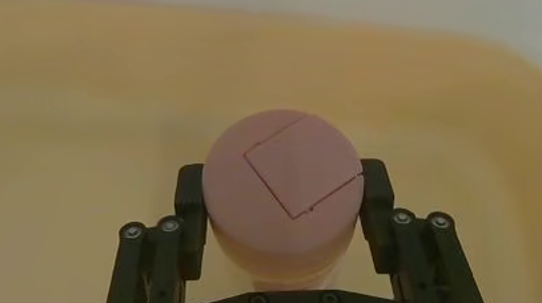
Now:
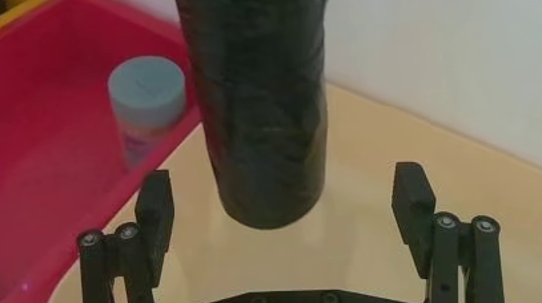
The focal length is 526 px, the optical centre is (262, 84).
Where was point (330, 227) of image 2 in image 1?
[70, 159]
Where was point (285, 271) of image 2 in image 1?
[19, 230]
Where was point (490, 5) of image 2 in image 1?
out of view
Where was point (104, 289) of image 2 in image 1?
on the gripper
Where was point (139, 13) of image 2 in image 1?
out of view
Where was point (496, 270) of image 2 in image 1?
on the gripper
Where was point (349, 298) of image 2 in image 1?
on the gripper
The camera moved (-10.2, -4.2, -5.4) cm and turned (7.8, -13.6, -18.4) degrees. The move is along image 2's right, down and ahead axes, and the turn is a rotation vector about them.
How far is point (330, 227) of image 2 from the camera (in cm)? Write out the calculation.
In image 1: (70, 159)
Lens distortion: small
Corrected for the turn = (70, 159) rotated by (-7.8, 13.6, 18.4) degrees = (174, 183)
Parallax in x = 174 - 330 = -156 px
Pixels from centre = 174 - 262 = -88 px
Depth = (focal length * move right - pixels from centre * move ahead) / parallax = (526 * (-10.2) - (-88) * (-5.4)) / (-156) = (-5365.2 - 475.2) / (-156) = -5840.4 / (-156) = 37.4 cm
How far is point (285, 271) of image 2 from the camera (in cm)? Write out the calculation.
In image 1: (19, 230)
Lens distortion: small
Corrected for the turn = (19, 230) rotated by (-7.8, 13.6, 18.4) degrees = (108, 231)
Parallax in x = 108 - 285 = -177 px
Pixels from centre = 108 - 262 = -154 px
Depth = (focal length * move right - pixels from centre * move ahead) / parallax = (526 * (-10.2) - (-154) * (-5.4)) / (-177) = (-5365.2 - 831.6) / (-177) = -6196.8 / (-177) = 35.0 cm
